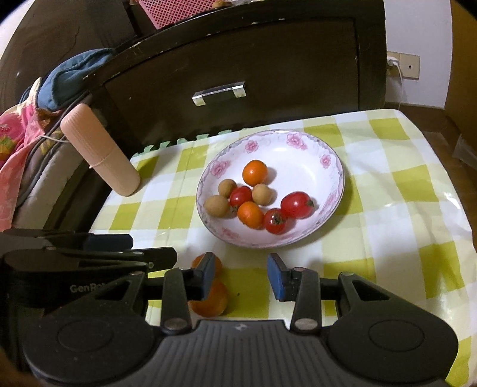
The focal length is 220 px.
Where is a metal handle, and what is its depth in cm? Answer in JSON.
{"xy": [232, 90], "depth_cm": 31.3}
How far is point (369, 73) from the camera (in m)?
0.250
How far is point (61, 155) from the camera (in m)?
0.312
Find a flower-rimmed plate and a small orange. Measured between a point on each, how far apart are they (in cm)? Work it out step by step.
Flower-rimmed plate: pixel (300, 161), depth ≈ 29.1 cm
Small orange: pixel (255, 171), depth ≈ 27.6 cm
Gap in the image plane ≈ 6.5 cm
Depth gap = 29.1 − 27.6 = 1.5 cm
Distance = √(gap in the image plane² + depth gap²) = √(6.5² + 1.5²) = 6.7 cm
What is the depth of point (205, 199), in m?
0.283
